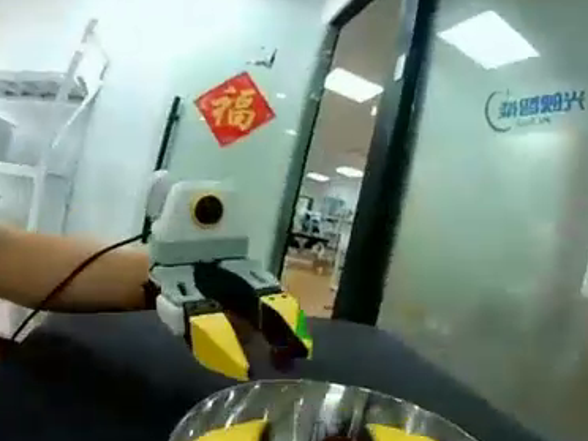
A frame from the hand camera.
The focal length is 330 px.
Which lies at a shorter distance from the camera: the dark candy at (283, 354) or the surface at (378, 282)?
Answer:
the dark candy at (283, 354)
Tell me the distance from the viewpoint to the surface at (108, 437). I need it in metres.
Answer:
around 0.210 metres
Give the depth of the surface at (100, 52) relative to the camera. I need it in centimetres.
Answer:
around 172.6 centimetres
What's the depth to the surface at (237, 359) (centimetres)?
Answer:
around 17.3 centimetres
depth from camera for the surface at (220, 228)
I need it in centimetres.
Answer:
around 27.0 centimetres
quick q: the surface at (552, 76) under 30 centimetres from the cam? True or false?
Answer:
false
